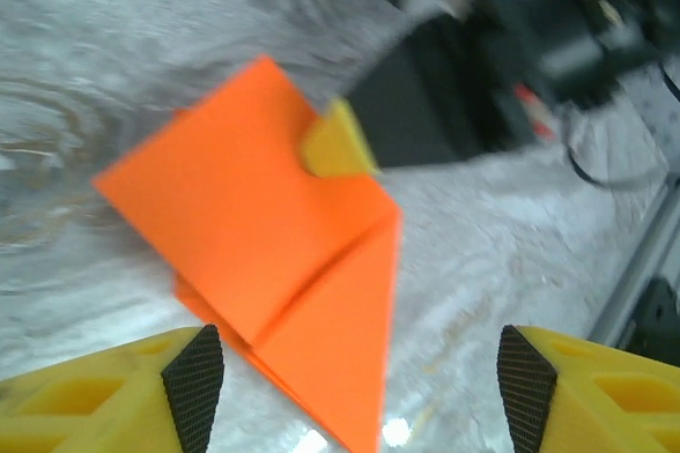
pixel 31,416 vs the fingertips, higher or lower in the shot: lower
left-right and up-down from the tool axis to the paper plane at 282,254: left by 3.4 cm / down by 4.6 cm
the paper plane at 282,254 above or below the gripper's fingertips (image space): above
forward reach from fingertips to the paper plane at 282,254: 10.1 cm
